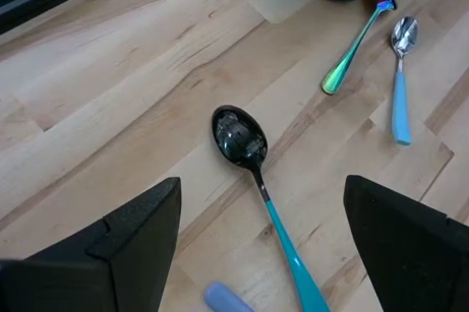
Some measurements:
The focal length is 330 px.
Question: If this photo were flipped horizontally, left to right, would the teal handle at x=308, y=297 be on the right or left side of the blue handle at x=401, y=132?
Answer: right

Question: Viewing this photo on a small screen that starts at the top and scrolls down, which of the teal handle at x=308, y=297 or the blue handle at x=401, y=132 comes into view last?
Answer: the teal handle

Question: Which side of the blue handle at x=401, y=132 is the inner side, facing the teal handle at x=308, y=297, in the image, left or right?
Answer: left

